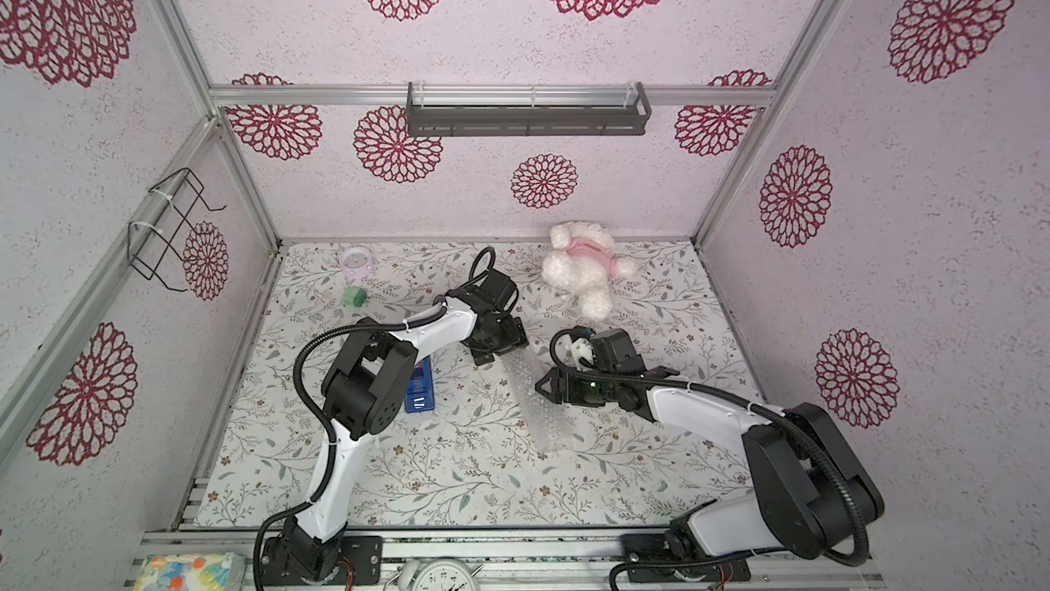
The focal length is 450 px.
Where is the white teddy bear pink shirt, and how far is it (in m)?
(582, 270), 1.054 m
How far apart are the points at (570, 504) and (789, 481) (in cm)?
44.8
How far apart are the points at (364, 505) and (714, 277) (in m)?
1.041
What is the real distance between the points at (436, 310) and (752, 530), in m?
0.485
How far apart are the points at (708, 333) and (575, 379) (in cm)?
43.9
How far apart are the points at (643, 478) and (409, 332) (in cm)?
55.9
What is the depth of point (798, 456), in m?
0.450
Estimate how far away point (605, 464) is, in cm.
86.3
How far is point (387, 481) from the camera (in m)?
0.843
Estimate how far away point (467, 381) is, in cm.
97.1
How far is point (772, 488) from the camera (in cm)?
45.7
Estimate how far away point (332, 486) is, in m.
0.611
